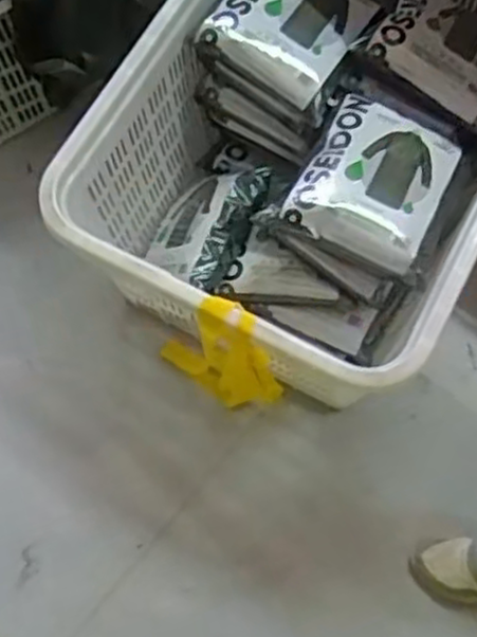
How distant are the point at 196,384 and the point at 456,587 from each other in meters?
0.536

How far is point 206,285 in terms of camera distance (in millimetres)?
1269

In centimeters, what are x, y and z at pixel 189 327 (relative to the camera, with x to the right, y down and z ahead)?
(-8.6, 1.6, 139.1)

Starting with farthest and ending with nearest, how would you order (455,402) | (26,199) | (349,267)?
1. (26,199)
2. (455,402)
3. (349,267)

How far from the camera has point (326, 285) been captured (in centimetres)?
128.5

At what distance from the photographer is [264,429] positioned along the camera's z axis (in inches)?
53.43

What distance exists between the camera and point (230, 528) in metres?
1.301

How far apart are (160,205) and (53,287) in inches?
9.89

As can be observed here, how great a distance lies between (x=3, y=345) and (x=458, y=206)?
83.5 centimetres

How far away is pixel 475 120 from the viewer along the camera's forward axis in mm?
1239

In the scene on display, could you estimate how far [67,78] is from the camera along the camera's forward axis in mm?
1241

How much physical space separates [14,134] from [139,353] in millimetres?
509

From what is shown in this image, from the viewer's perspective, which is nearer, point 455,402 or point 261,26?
point 261,26

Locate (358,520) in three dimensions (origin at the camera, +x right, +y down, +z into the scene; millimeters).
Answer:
(198, 334, 1304)

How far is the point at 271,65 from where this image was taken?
4.013 ft

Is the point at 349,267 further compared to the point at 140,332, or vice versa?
the point at 140,332

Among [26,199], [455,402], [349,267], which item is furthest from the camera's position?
[26,199]

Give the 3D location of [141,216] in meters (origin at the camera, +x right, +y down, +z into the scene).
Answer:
(-0.171, -0.180, 1.374)

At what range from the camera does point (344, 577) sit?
1277 mm

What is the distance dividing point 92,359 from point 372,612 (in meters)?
0.638

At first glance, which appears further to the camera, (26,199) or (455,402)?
(26,199)

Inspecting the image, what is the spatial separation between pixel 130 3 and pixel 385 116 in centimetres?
44.0

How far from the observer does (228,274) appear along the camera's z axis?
1300 millimetres
